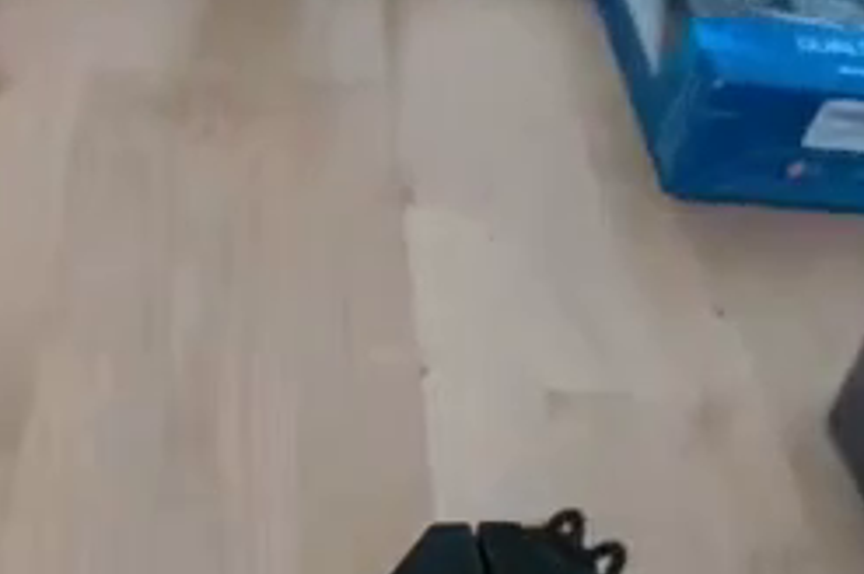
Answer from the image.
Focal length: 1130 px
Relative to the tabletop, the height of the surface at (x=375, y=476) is 0.000 meters.
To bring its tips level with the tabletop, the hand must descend 0.222 meters.
